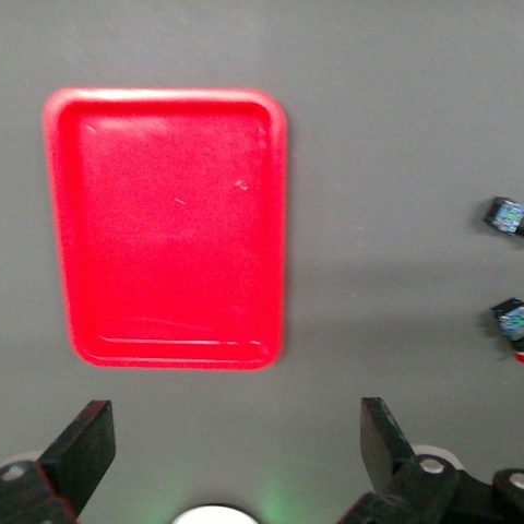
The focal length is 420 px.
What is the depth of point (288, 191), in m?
0.505
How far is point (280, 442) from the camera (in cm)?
59.4
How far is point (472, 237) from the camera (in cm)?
51.7
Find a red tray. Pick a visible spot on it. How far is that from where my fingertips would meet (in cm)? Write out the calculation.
Where the fingertips would meet: at (238, 426), depth ≈ 16.4 cm
Red tray: at (168, 177), depth ≈ 50.1 cm
Ahead = object depth - fingertip depth = 50.1 - 16.4 = 33.7 cm
Right of the fingertips ≈ -10.4 cm
Down from the fingertips ≈ -16.8 cm
Straight-line distance = sqrt(ahead^2 + right^2 + down^2) = sqrt(33.7^2 + (-10.4)^2 + (-16.8)^2) = 39.1 cm
